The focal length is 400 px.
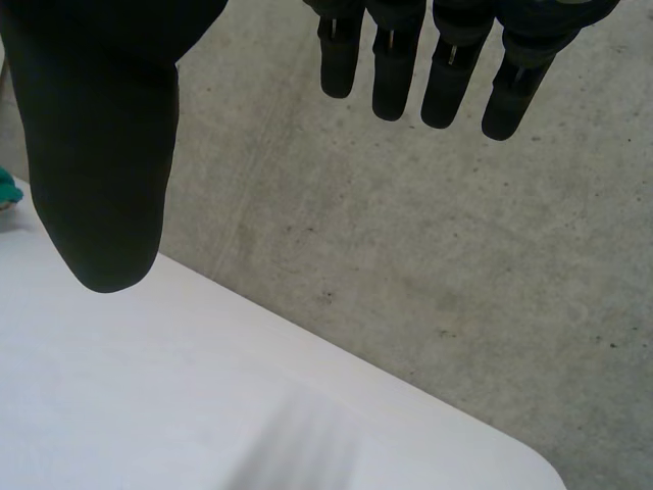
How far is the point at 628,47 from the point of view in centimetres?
56.6

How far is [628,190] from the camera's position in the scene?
58.6 cm

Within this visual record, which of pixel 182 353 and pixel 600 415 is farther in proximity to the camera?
pixel 600 415

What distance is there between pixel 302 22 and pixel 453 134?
311 millimetres

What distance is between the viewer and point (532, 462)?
60.5cm

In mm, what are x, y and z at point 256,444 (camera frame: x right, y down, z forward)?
(-66, 202, 398)

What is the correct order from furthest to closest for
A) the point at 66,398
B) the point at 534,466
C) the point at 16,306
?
the point at 534,466
the point at 16,306
the point at 66,398

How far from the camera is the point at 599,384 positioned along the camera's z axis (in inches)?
24.57

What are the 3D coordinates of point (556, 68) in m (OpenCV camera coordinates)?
(0.346, -0.256, 0.590)

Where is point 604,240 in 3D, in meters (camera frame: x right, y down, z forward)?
(0.425, -0.002, 0.600)

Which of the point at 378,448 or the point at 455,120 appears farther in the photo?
the point at 455,120

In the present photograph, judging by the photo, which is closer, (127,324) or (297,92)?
(127,324)

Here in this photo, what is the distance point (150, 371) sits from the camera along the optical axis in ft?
1.424

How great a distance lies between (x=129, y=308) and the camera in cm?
53.4

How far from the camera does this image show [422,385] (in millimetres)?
687

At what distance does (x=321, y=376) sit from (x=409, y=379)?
18.9 centimetres

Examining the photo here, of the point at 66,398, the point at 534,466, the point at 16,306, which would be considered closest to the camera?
the point at 66,398

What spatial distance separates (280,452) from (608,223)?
0.564m

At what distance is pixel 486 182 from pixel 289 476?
0.496m

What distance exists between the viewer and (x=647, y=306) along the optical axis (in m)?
0.597

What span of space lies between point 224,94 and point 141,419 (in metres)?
0.546

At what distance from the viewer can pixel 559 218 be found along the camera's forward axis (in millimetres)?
612

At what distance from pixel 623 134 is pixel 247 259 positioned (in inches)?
24.67
